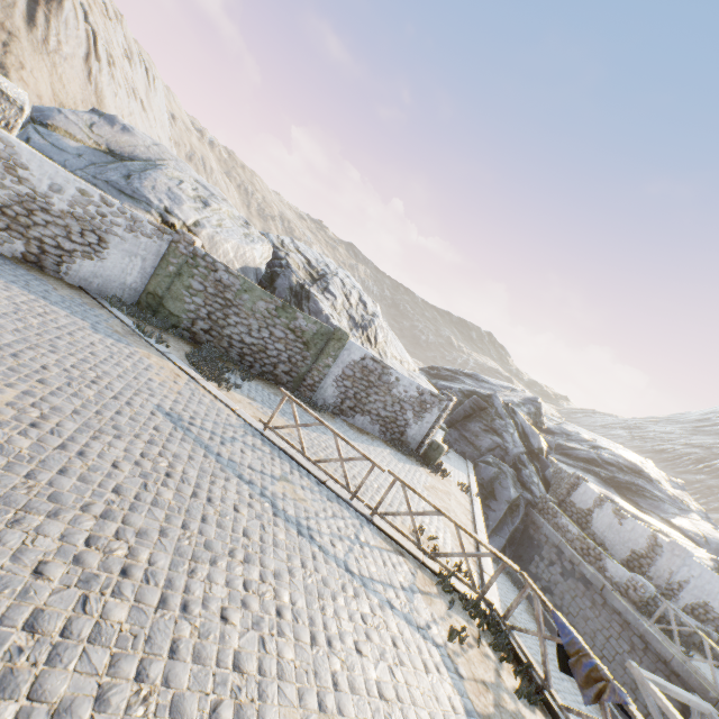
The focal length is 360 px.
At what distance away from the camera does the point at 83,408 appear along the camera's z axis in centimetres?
627

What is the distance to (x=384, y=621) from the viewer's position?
5.81 m

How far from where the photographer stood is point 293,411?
30.7ft

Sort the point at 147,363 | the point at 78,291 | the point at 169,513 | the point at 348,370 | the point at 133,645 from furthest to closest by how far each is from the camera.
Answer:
the point at 348,370 → the point at 78,291 → the point at 147,363 → the point at 169,513 → the point at 133,645

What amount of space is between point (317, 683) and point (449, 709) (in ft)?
7.15

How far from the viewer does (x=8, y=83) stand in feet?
34.3

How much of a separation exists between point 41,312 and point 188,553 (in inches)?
289

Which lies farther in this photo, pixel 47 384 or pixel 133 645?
pixel 47 384

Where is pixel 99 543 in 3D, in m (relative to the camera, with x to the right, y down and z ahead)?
(-3.08, 2.18, 4.26)

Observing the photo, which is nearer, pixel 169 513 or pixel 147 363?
pixel 169 513

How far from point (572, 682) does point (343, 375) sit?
14.5 m

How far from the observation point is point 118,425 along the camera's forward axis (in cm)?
641

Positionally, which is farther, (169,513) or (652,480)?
(652,480)

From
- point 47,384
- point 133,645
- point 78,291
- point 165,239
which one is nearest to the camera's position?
point 133,645

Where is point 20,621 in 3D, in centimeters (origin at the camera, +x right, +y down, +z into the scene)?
(-301, 233, 320)

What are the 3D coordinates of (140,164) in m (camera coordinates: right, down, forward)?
(-8.86, -7.90, 14.58)

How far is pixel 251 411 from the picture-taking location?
10305mm

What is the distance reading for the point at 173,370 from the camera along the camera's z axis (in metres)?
9.84

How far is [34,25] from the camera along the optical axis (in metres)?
25.9

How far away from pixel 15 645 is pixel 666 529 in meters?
32.0

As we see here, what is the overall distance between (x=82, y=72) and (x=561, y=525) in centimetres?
4723

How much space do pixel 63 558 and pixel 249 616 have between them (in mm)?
2211

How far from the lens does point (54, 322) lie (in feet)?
27.5
